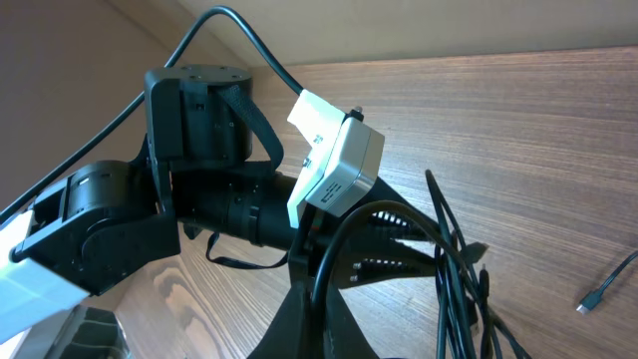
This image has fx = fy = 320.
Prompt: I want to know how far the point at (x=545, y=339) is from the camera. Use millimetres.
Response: 311 mm

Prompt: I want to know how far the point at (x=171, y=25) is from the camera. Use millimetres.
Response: 841 mm

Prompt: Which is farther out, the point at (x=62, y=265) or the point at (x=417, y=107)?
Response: The point at (x=417, y=107)

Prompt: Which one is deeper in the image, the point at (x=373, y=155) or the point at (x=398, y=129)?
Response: The point at (x=398, y=129)

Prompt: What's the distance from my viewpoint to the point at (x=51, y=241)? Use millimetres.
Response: 183 mm

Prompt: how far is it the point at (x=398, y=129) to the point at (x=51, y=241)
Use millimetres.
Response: 468 mm

